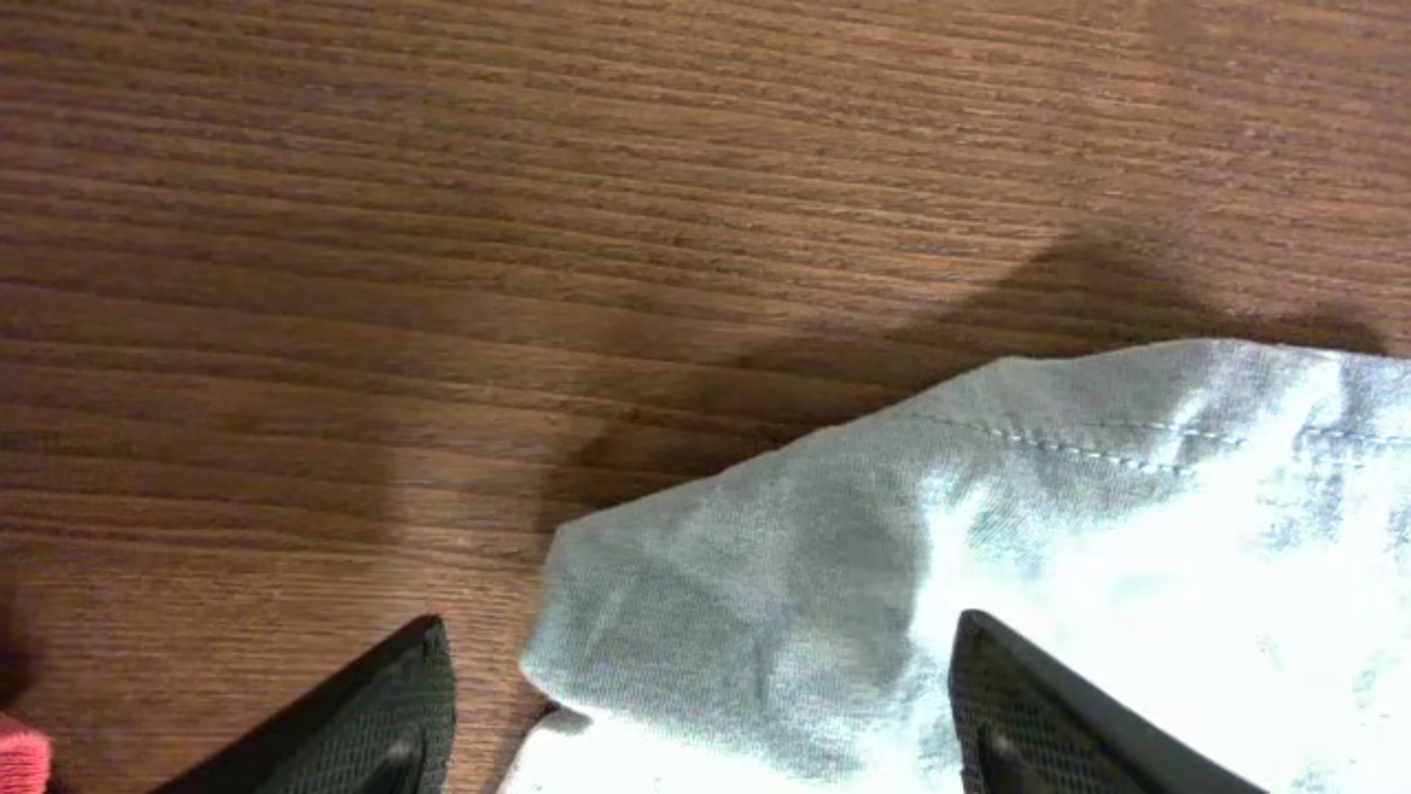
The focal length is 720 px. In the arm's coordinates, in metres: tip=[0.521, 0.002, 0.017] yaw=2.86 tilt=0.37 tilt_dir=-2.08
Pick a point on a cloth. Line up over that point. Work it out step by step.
Cloth: at (1143, 497)
Going straight down, the gripper lands at: (691, 599)
Error right in the image ≈ 0.073 m
Error up in the image ≈ 0.016 m
Image right, in the arm's axes = (cos(yaw), sin(yaw)) = (cos(2.86), sin(2.86)) = (-0.961, 0.278)
Image up, in the arm's axes = (-sin(yaw), cos(yaw)) = (-0.278, -0.961)
Move = error right × image right + error up × image up = 0.073 × (-0.961, 0.278) + 0.016 × (-0.278, -0.961) = (-0.075, 0.005) m
Goal = tip + move = (0.521, 0.002) + (-0.075, 0.005) = (0.446, 0.007) m
Distance to move = √((-0.075)² + 0.005²) = 0.075 m
Lined up to begin with (within 0.02 m)? 0.075 ≥ 0.02, so no
